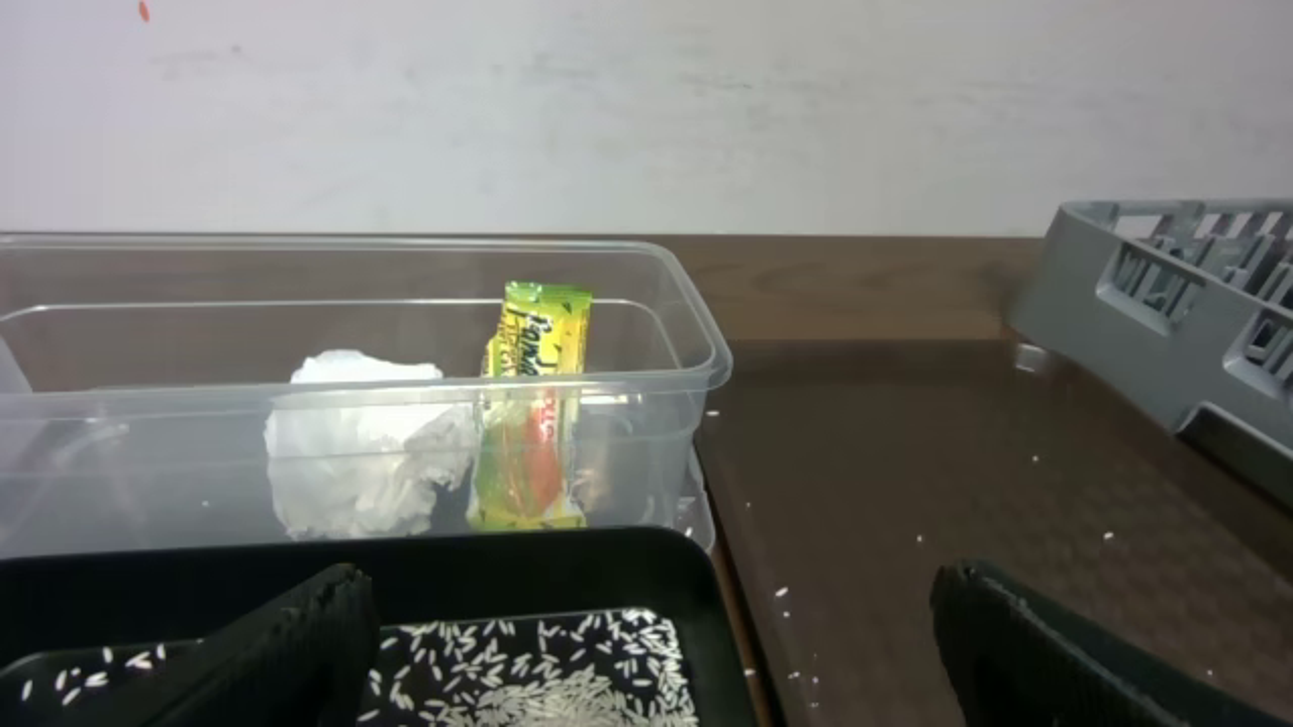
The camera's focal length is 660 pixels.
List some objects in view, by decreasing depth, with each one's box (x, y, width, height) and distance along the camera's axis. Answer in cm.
gray plastic dish rack: [1010, 200, 283, 260]; 40.9 cm
clear plastic container: [0, 236, 731, 321]; 33.6 cm
yellow snack packet: [467, 281, 125, 250]; 26.0 cm
crumpled white tissue: [265, 349, 212, 190]; 23.9 cm
black tray: [0, 527, 756, 198]; 23.2 cm

